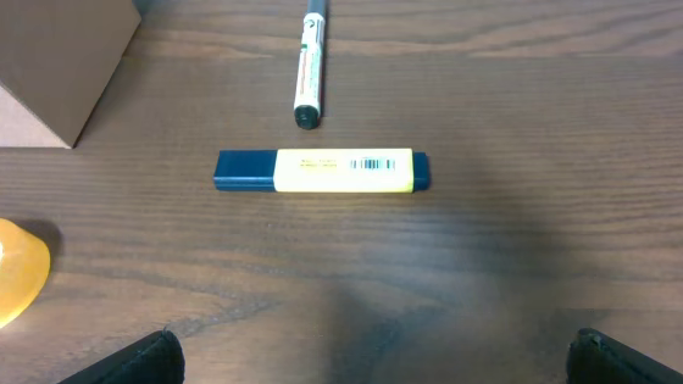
the yellow highlighter at (273, 170) horizontal side vs hand: left
in-plane offset from the gripper's centerline to the box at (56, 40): 19.0 centimetres to the left, 7.0 centimetres up
vertical end effector jog to the yellow highlighter at (273, 170) in wrist frame: 0.5 centimetres up
the yellow highlighter at (273, 170) forward separation from fingertips along the approach axis: 13.4 centimetres
